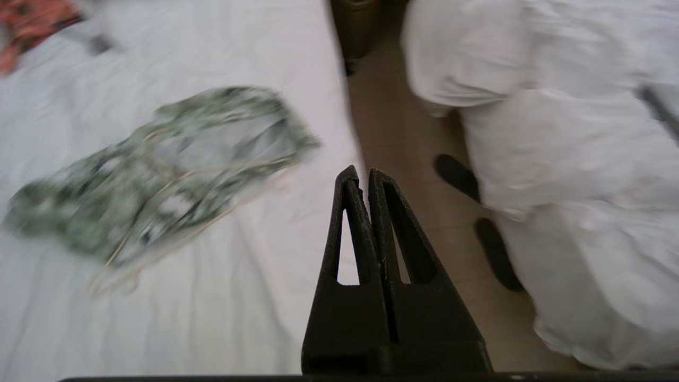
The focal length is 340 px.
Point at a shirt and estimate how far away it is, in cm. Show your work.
Location: (159, 170)
Opposite edges: (60, 241), (291, 108)
Size in pixels = √((291 − 60)² + (241 − 108)²) = 267 px
Real size ≈ 46.2 cm
Depth = focal length × real size / size in pixels = 340 × 46.2 / 267 = 58.8 cm
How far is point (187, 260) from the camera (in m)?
0.57
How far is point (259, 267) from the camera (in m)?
0.57
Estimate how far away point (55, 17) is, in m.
0.83
